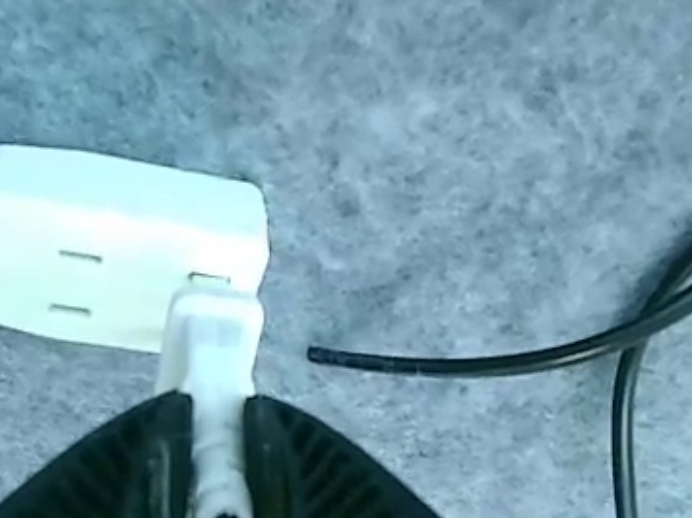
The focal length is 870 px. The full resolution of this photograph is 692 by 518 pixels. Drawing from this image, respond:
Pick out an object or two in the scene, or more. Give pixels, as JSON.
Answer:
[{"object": "white outlet socket block", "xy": [109, 249]}, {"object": "white two-prong plug", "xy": [214, 348]}]

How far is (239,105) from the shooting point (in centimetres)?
12.9

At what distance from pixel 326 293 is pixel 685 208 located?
0.196 feet

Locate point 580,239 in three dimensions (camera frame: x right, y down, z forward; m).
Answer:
(0.038, -0.003, 0.147)

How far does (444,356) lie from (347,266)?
0.094ft

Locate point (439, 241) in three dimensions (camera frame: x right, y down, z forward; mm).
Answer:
(15, -3, 146)

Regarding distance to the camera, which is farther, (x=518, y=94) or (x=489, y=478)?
(x=489, y=478)

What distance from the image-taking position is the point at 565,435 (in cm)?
17.8

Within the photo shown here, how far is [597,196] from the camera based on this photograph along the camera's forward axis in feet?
0.466

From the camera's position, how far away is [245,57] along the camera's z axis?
0.406 ft

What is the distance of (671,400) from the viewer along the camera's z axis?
0.172 m

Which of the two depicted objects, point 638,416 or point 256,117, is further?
point 638,416

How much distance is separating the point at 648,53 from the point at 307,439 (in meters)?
0.072

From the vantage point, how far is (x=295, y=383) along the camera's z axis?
0.166m

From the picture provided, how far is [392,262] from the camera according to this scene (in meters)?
0.148

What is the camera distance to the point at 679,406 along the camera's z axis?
0.569ft

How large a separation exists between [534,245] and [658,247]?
0.067 feet

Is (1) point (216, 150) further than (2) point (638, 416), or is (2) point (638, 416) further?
(2) point (638, 416)
